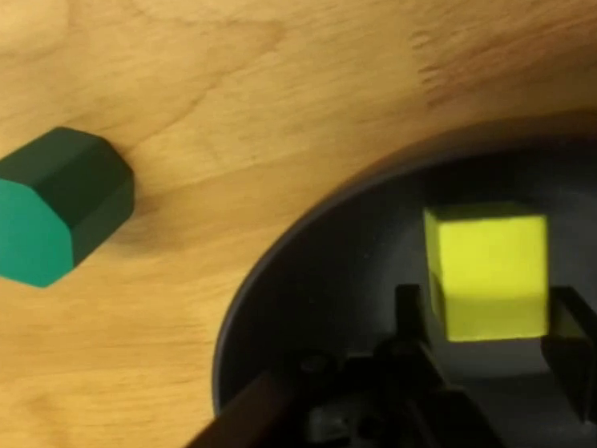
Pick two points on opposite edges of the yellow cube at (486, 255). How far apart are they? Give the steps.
True span ≈ 3.8 cm
Endpoints: (484, 204), (491, 340)
Apparent span = √((491 − 484)² + (340 − 204)²) = 136 px
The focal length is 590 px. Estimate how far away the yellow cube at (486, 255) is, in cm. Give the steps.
Depth = focal length × true span / apparent span = 590 × 3.8 / 136 = 16.5 cm
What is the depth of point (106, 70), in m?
0.18
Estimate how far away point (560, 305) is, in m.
0.16
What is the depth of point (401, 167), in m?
0.12
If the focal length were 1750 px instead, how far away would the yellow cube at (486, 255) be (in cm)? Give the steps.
Depth = focal length × true span / apparent span = 1750 × 3.8 / 136 = 48.9 cm
